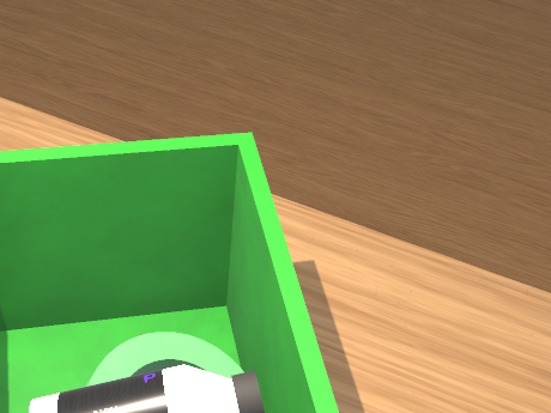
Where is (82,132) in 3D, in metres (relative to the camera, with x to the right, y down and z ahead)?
(-0.183, -0.070, 0.857)

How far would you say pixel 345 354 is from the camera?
2.277 feet

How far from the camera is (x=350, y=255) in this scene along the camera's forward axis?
0.771 meters

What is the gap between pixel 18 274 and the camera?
25.18 inches

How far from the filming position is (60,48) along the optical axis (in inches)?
99.91

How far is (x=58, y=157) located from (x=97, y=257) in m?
0.098

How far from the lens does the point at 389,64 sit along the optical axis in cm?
261.9

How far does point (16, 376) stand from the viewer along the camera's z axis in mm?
650

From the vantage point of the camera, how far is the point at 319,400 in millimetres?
459

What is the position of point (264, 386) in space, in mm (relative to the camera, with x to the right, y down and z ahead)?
(-7, 118, 587)

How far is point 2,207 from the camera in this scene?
59.3cm

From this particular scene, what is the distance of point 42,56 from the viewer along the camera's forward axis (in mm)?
2502

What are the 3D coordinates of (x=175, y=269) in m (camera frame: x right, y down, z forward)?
(-0.075, 0.047, 0.672)
